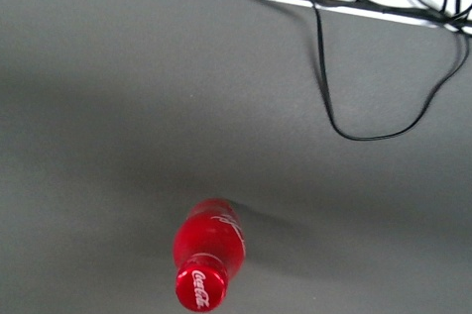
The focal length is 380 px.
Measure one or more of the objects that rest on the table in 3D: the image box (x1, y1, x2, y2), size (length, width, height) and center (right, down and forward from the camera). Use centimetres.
red Coca-Cola bottle: [174, 199, 245, 312], [4.4, 4.3, 18.6], [-1.8, 5.5, 28.2] cm

